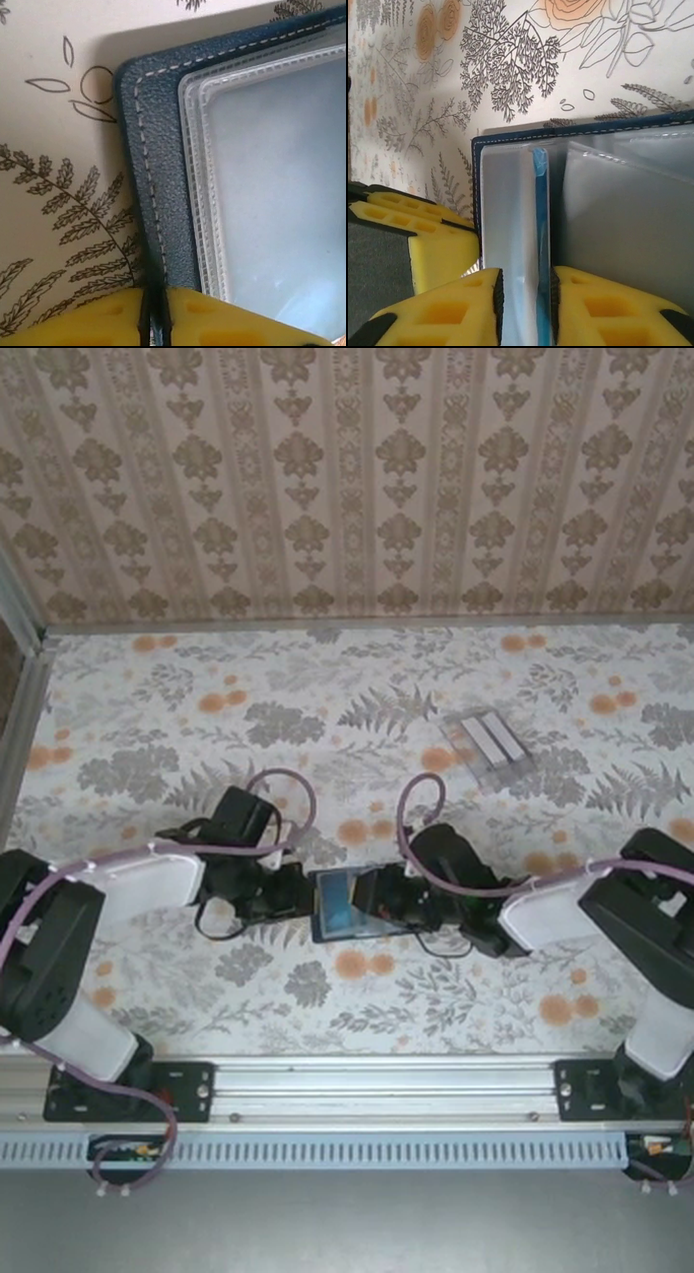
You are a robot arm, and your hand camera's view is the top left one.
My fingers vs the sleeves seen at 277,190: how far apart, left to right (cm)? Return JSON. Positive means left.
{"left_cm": -2.8}
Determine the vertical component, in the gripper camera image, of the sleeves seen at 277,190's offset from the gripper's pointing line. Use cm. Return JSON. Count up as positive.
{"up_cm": 2.5}
